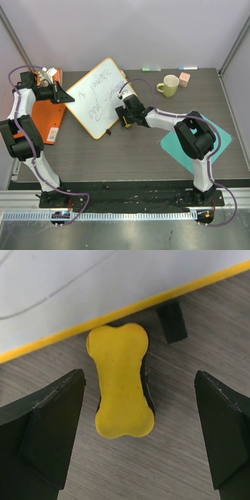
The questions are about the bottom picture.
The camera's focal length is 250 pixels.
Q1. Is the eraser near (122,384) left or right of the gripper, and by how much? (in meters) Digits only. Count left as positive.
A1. 0.010

